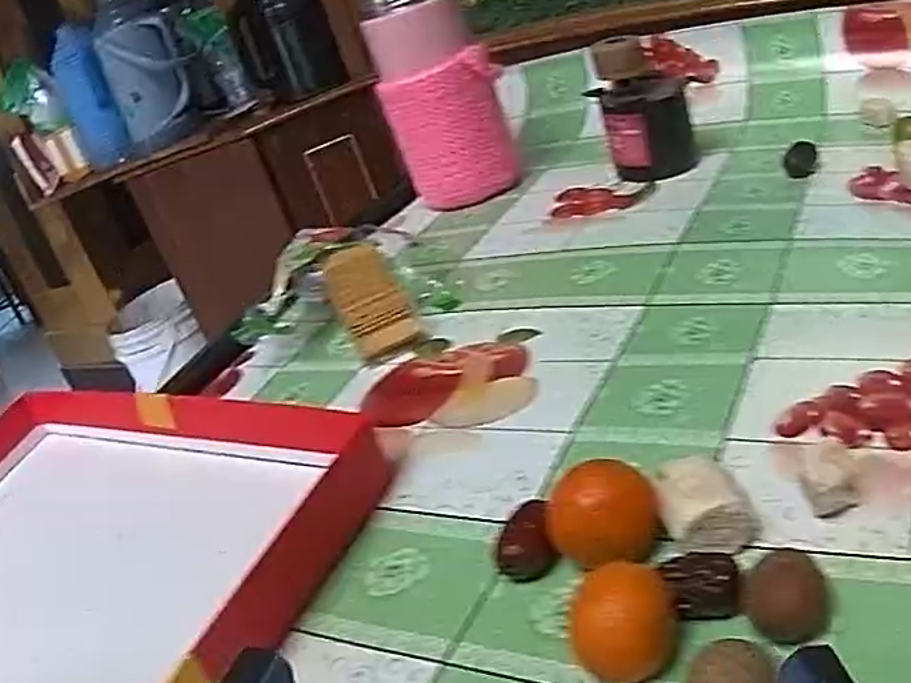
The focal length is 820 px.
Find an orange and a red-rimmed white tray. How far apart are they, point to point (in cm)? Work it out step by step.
Orange: at (604, 506), depth ~ 23.1 cm
Red-rimmed white tray: at (71, 585), depth ~ 30.0 cm
Gap in the image plane ~ 21.6 cm
Depth gap = 30.0 - 23.1 = 6.9 cm
Straight-line distance = sqrt(gap in the image plane**2 + depth gap**2) = sqrt(21.6**2 + 6.9**2) = 22.7 cm
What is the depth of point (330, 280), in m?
0.435
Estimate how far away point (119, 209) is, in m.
1.953
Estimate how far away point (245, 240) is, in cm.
156.7
